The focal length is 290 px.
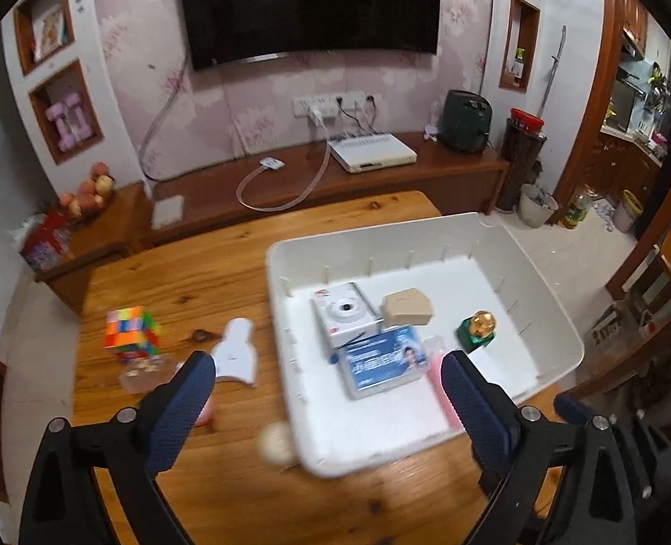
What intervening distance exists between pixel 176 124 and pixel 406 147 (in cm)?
99.7

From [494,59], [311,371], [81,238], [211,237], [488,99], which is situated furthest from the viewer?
[488,99]

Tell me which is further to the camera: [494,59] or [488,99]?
[488,99]

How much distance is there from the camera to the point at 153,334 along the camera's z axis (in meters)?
0.31

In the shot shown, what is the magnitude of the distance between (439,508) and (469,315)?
24.6 centimetres

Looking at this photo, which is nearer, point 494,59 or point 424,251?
point 424,251

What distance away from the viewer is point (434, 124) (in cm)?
137.9

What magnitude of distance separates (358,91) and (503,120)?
0.93m

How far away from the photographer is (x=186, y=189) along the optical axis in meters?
1.05

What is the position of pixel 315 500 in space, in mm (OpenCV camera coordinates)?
(-17, 224, 215)

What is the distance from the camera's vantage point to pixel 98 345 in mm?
307

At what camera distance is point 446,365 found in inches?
4.08

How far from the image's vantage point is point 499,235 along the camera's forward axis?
0.35m

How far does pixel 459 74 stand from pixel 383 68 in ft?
1.57

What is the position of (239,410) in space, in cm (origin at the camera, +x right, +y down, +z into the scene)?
(-10.4, 15.0, 27.5)

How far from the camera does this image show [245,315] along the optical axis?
353mm

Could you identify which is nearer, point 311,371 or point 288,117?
point 311,371

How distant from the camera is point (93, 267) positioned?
0.73 m

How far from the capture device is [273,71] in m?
0.94

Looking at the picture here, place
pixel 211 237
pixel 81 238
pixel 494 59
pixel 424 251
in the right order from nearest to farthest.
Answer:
pixel 424 251 < pixel 211 237 < pixel 81 238 < pixel 494 59

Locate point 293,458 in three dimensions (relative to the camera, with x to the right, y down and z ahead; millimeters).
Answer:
(-39, 179, 233)

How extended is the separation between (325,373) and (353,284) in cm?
11.6

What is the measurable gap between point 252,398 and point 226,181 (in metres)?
0.99
